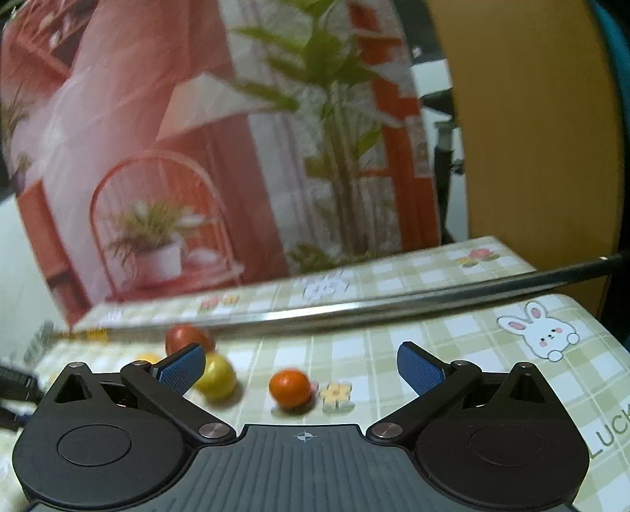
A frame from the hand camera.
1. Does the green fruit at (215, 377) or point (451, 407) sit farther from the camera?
the green fruit at (215, 377)
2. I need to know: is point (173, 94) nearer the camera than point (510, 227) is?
no
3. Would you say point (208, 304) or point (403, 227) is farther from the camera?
point (403, 227)
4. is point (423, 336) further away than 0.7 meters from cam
no
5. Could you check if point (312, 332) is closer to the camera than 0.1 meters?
no
